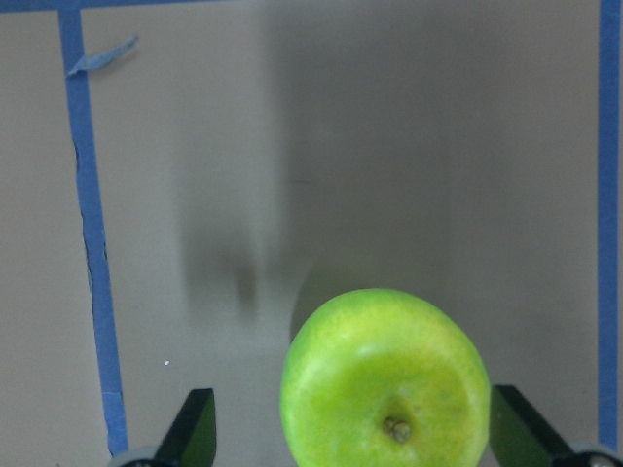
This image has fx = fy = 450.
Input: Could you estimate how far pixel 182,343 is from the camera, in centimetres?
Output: about 21.1 cm
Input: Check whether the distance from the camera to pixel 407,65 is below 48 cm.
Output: yes
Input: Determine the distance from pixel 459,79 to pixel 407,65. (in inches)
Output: about 1.0 in
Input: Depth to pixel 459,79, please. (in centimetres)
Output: about 20.1 cm
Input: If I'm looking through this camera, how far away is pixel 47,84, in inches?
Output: about 7.8 in
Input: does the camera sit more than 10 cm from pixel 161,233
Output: yes
